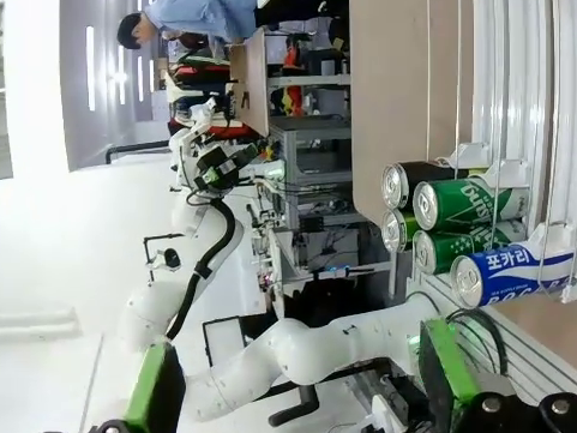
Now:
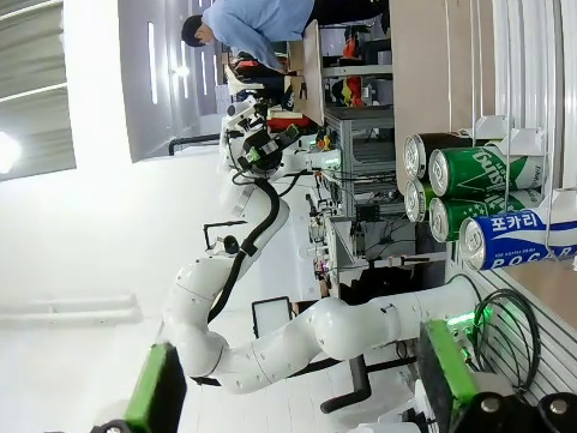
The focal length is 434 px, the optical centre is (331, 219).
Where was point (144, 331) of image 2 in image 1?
[83, 346]
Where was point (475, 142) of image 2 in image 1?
[457, 172]
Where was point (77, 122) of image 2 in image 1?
[14, 130]
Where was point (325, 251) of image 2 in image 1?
[269, 263]
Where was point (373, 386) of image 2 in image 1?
[320, 397]
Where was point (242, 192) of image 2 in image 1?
[196, 212]
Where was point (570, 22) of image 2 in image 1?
[563, 54]
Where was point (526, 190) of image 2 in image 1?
[508, 220]
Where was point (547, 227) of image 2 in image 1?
[541, 263]
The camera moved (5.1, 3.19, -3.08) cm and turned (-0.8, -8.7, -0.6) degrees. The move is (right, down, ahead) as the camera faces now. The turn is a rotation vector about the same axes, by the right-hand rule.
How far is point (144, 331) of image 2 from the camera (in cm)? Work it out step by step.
In image 1: (83, 346)
Lens distortion: too large to triangulate
Estimated depth ≈ 419.1 cm
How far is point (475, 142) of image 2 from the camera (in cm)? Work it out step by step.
In image 1: (457, 172)
Lens distortion: too large to triangulate
Estimated depth ≈ 50.8 cm
